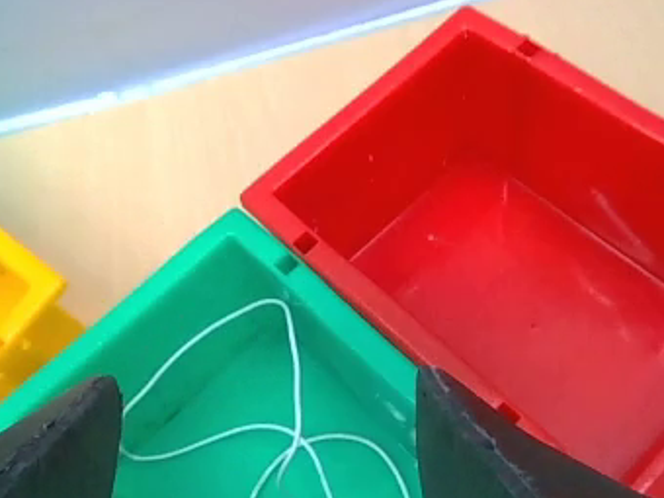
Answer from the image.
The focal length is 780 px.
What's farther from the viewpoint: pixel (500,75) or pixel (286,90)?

pixel (286,90)

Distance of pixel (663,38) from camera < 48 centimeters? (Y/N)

Y

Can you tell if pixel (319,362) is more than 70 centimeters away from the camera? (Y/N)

N

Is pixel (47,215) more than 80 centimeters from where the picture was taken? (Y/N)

N

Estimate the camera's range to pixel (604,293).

32 centimeters

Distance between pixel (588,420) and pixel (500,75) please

14 centimeters

